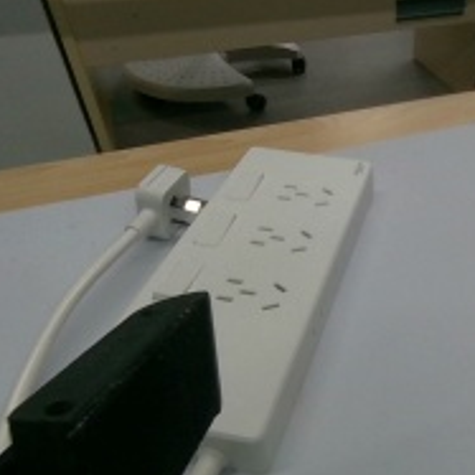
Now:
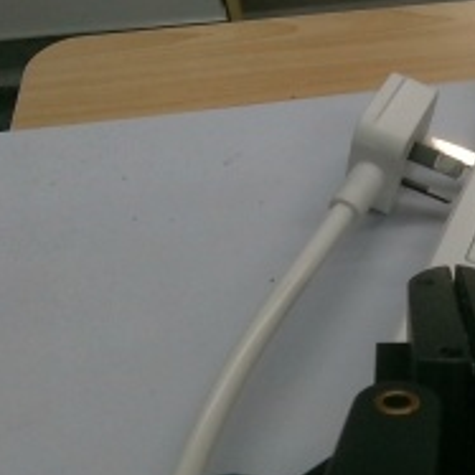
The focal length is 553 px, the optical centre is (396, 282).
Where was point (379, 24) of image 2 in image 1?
[183, 148]
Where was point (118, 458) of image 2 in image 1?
[3, 364]
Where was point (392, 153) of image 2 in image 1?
[157, 201]
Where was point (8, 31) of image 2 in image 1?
out of view
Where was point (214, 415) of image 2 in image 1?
[54, 322]
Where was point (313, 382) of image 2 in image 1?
[117, 319]
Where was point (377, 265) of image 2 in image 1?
[159, 264]
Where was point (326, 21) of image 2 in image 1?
[147, 150]
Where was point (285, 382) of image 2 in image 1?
[101, 321]
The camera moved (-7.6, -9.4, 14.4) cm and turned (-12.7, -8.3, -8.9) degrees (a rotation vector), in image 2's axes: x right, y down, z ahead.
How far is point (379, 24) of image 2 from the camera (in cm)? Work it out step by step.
Same point in image 1: (183, 148)
Lens distortion: small
Corrected for the turn = (183, 148) rotated by (12.7, 8.3, 8.9) degrees = (290, -10)
Disparity in x = 290 − 379 = -89 px
Pixels from centre = 290 − 396 = -106 px
Depth = (focal length × move right − pixels from centre × move ahead) / disparity = (553 × (-7.6) − (-106) × 14.4) / (-89) = (-4202.8 − (-1526.4)) / (-89) = -2676.4 / (-89) = 30.1 cm
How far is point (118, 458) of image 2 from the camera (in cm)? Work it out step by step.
Same point in image 1: (3, 364)
Lens distortion: too large to triangulate
Depth by eye ≈ 14.2 cm
